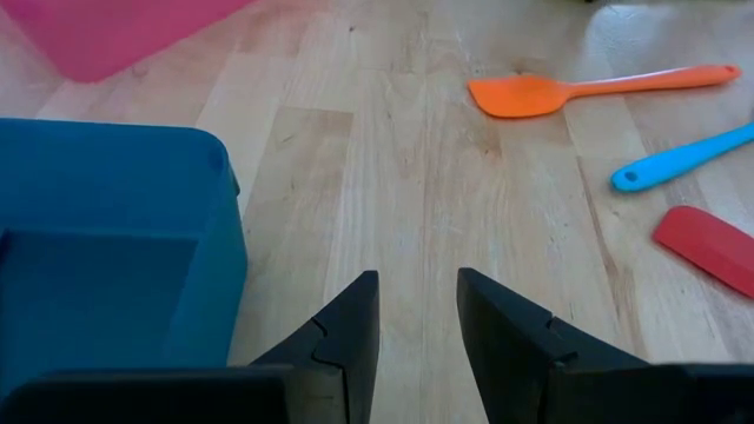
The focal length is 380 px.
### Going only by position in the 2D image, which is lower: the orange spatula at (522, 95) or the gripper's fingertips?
The gripper's fingertips are lower in the 2D image.

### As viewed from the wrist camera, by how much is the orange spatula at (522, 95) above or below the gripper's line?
I'd say 44 mm up.

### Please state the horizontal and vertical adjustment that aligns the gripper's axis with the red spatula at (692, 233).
The in-plane displacement from the gripper axis to the red spatula at (692, 233) amounts to 158 mm to the right and 23 mm down.

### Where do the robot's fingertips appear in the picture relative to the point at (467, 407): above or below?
In the picture, the robot's fingertips are above the point at (467, 407).

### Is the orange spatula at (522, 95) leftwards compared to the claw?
no

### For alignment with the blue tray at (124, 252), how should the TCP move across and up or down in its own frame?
Aligning the claw with the blue tray at (124, 252) in the gripper's frame takes 134 mm to the left and 24 mm down.

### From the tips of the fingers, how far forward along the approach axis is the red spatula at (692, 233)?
Close to 92 mm.

